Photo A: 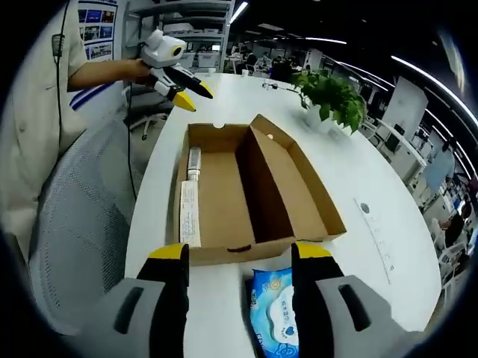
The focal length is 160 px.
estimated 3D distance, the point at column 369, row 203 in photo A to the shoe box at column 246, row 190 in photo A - 40.2 centimeters.
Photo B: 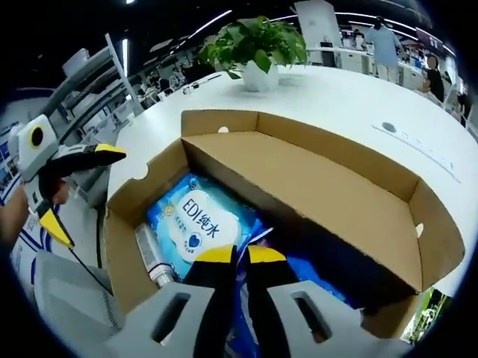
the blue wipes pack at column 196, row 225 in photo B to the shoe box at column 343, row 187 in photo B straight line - 15.4 centimeters.
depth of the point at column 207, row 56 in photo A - 175.1 centimeters.
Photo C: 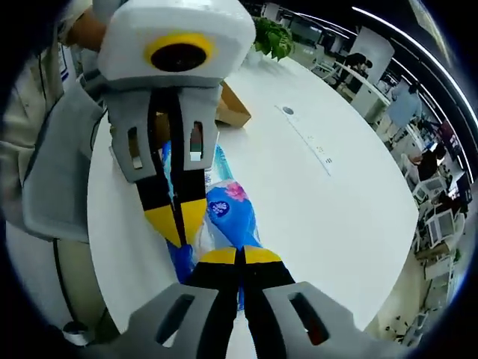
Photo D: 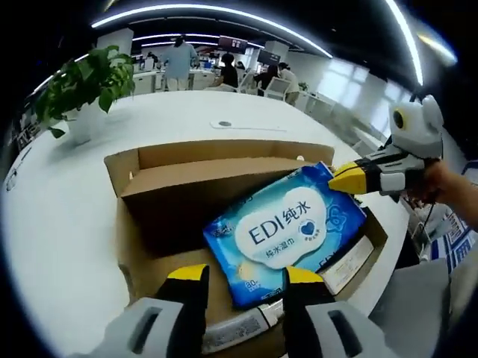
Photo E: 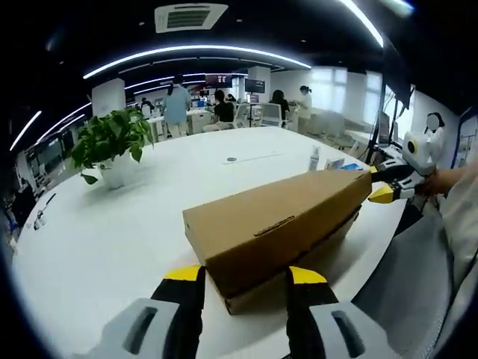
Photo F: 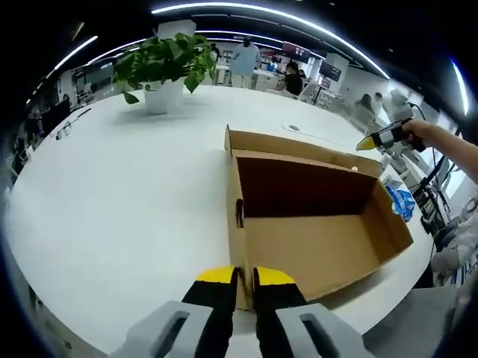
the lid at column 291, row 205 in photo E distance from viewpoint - 14.4 centimeters.
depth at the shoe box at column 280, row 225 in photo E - 11.6 centimeters.
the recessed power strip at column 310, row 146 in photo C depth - 39.9 centimeters.
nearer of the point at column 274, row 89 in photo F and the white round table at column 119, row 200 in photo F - The white round table at column 119, row 200 in photo F.
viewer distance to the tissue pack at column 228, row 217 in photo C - 13.5 centimeters.
